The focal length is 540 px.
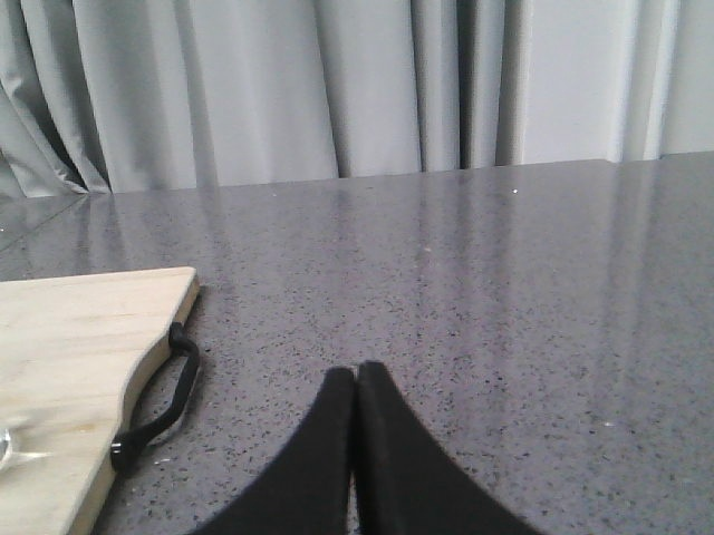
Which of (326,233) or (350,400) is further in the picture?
(326,233)

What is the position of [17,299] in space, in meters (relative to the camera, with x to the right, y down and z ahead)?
(-0.231, 0.029, 0.370)

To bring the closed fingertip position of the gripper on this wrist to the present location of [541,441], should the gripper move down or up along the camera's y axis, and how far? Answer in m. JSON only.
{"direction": "down", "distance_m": 0.049}

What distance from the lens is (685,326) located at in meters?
0.33

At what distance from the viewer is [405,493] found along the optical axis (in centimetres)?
7.0

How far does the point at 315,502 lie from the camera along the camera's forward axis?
0.224 ft

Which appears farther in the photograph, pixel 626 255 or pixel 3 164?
pixel 3 164

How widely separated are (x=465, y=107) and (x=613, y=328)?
45.2 cm

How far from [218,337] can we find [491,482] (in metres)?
0.19

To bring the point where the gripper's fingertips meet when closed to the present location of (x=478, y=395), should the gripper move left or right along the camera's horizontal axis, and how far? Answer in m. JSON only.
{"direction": "right", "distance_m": 0.057}

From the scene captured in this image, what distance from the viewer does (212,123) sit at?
712mm

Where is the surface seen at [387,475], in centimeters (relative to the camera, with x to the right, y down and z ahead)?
(0.4, 3.0, 7.5)

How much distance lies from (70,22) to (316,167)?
32.8cm

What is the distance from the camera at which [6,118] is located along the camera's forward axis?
0.66 m

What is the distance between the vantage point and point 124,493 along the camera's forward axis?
225mm

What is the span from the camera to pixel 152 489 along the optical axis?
0.23 metres

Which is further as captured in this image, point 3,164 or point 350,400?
point 3,164

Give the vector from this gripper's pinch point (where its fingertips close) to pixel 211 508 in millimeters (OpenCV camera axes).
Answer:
(-59, 67, 98)

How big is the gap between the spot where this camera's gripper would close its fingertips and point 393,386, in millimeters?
16

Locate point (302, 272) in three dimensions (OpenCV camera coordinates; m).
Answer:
(-0.047, 0.013, 0.433)

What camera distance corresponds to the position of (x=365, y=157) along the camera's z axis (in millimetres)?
721

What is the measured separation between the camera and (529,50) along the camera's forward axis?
67.1cm

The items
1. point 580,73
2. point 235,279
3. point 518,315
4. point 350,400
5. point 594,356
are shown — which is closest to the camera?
point 350,400

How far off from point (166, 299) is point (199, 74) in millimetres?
434

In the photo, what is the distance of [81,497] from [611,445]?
213 millimetres

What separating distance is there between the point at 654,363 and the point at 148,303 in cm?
29.8

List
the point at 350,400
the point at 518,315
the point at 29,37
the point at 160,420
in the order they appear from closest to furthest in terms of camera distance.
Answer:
the point at 350,400
the point at 160,420
the point at 518,315
the point at 29,37
